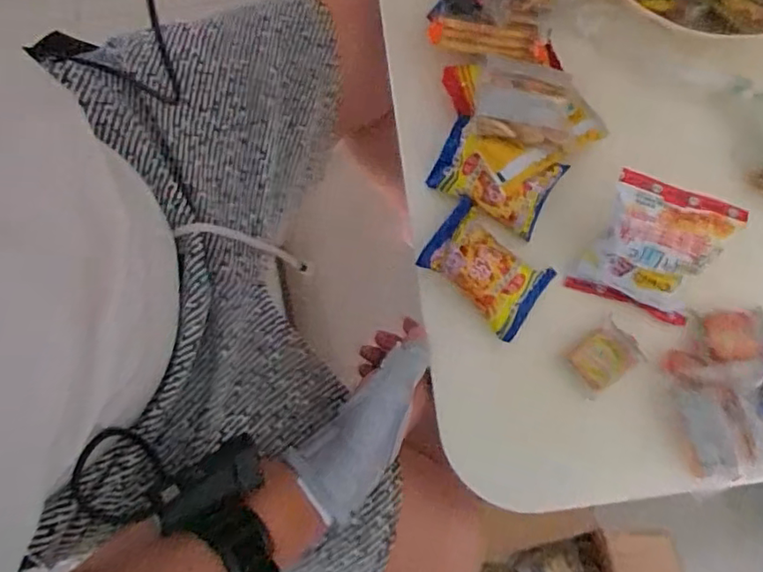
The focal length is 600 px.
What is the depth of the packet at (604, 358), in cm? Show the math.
Opposite edges: (575, 374), (633, 337)
True span ≈ 5.6 cm
Span in the image = √((633 - 575)² + (374 - 337)²) = 69 px
Distance from the camera = focal length × true span / span in the image = 600 × 5.6 / 69 = 48.7 cm
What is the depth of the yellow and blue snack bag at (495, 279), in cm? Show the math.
Opposite edges: (435, 231), (531, 310)
True span ≈ 10.5 cm
Span in the image = √((531 - 435)² + (310 - 231)²) = 124 px
Distance from the camera = focal length × true span / span in the image = 600 × 10.5 / 124 = 50.8 cm
